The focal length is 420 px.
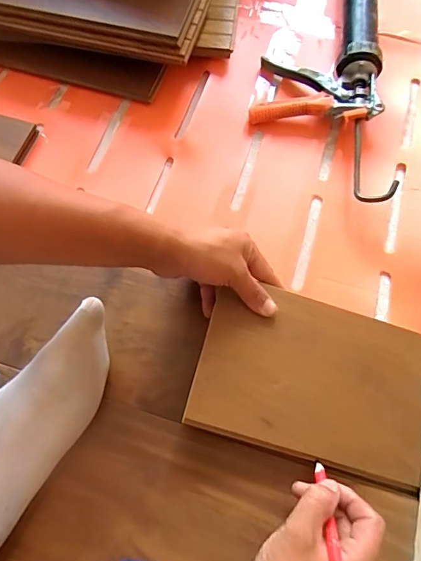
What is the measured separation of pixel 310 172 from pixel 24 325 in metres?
0.40

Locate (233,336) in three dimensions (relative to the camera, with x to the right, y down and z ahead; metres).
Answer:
(0.024, 0.057, 0.436)

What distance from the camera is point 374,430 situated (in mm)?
424

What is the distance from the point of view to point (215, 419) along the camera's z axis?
411mm

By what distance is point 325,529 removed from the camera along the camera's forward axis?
1.151 ft

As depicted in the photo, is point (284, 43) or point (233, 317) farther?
point (284, 43)

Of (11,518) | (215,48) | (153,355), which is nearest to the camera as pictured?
(11,518)

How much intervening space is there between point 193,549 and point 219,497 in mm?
48

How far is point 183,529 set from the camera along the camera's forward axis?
411 millimetres

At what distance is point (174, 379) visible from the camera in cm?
45.9

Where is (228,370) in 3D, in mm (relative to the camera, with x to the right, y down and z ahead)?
(18, 88, 425)

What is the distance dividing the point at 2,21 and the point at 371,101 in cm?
52.3

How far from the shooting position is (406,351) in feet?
1.50

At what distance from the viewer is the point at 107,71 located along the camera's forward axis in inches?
23.57

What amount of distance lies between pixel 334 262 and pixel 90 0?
476 mm

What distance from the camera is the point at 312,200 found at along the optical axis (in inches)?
21.45

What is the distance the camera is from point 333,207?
53.9cm

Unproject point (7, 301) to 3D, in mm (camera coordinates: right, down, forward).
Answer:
(-233, 23, 492)

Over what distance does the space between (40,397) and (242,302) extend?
210 mm

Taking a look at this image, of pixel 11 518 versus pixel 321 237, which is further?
pixel 321 237

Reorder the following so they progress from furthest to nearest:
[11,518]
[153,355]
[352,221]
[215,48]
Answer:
[215,48] → [352,221] → [153,355] → [11,518]

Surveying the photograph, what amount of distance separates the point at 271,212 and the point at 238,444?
276 mm

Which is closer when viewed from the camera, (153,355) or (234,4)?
(153,355)
